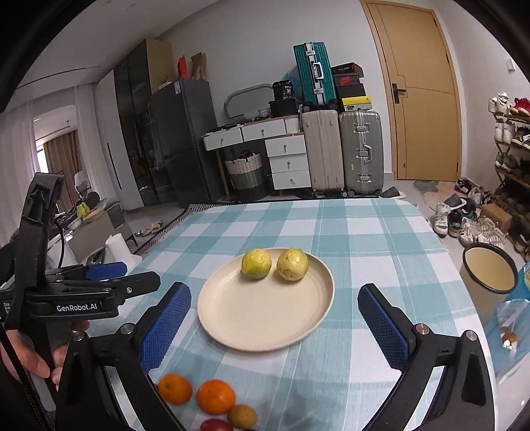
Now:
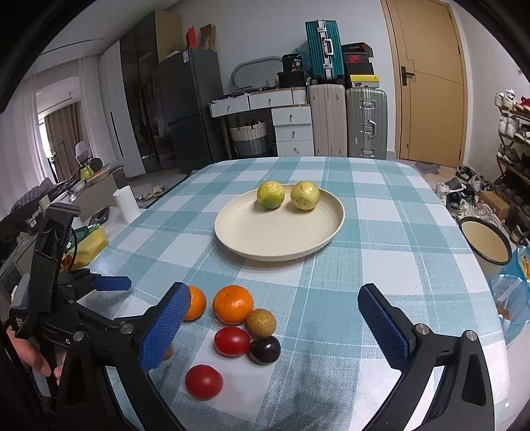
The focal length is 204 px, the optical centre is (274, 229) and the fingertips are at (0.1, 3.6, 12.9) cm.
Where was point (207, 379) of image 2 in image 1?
out of view
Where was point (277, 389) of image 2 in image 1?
out of view
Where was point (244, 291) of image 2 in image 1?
[226, 386]
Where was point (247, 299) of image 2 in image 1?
[229, 395]
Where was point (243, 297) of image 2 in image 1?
[225, 393]
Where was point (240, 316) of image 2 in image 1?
[223, 409]
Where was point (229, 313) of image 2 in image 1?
[211, 406]
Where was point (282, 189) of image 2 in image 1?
[268, 258]
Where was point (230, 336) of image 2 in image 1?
[214, 427]
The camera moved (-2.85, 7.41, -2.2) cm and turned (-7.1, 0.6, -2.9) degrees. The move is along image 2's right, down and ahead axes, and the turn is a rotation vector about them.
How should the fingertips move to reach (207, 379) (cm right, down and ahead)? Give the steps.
Same point in image 1: out of view, so can't triangulate
Depth ≈ 12.1 cm
Right of the camera ≈ -5.2 cm
Down from the camera ≈ 11.7 cm
Offset = (right, down, depth) − fingertips = (-5.2, 11.7, 12.1) − (0.1, 3.6, 12.9) = (-5.3, 8.1, -0.8) cm
Between the fingers? no
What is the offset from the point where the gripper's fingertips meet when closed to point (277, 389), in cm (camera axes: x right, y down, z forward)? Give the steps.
Same point in image 1: out of view, so can't triangulate
Depth ≈ 13.2 cm
Right of the camera ≈ 0.2 cm
Down from the camera ≈ 13.3 cm
Offset = (right, down, depth) − fingertips = (0.2, 13.3, 13.2) − (0.1, 3.6, 12.9) = (0.1, 9.7, 0.3) cm
Between the fingers? no
